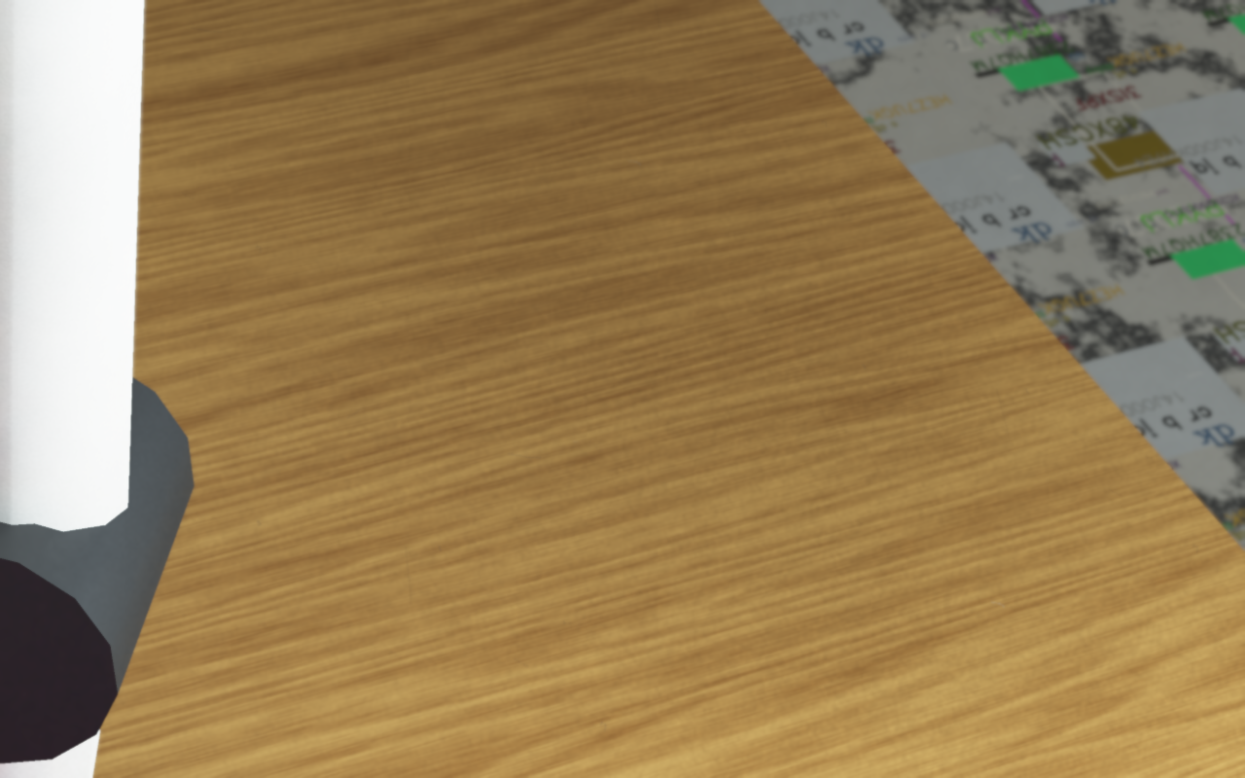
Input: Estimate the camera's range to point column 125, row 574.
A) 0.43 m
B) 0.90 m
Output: B)
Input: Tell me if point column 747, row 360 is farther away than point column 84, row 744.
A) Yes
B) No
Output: A)
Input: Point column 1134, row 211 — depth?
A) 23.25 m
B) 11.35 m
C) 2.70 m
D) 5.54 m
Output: C)
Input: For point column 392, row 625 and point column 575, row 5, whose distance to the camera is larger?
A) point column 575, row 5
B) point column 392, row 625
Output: A)
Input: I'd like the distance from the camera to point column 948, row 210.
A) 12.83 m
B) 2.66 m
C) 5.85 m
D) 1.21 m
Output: B)
